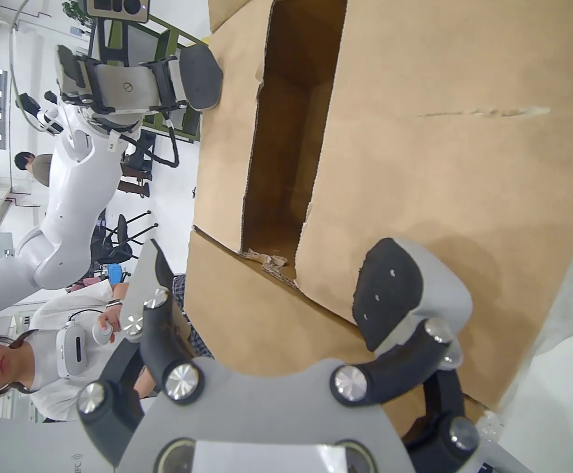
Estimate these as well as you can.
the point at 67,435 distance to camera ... 9.8 in
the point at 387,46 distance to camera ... 4.2 in
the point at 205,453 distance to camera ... 1.8 in
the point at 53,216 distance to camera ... 13.0 in
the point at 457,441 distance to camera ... 2.2 in
